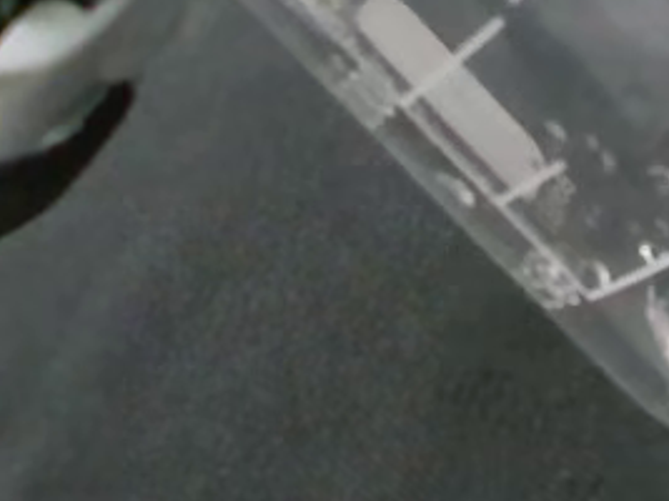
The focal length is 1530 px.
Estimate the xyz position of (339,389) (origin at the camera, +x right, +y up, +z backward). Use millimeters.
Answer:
(1, -16, -175)

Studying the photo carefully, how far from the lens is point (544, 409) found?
14.6cm

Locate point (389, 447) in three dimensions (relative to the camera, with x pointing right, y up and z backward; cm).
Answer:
(0.6, -2.1, -16.0)

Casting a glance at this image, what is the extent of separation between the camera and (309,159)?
0.751 feet

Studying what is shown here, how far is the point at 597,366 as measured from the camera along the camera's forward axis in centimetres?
14.6

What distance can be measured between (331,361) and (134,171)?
0.104 m

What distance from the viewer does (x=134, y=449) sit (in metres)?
0.198

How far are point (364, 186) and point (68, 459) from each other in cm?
5.4

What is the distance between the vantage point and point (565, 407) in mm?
144

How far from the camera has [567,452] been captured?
0.139 metres

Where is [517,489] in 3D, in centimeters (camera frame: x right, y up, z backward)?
(1.7, -2.2, -14.0)

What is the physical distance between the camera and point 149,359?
8.43 inches

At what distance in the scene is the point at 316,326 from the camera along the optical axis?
0.620 ft

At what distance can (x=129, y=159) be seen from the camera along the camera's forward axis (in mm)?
282
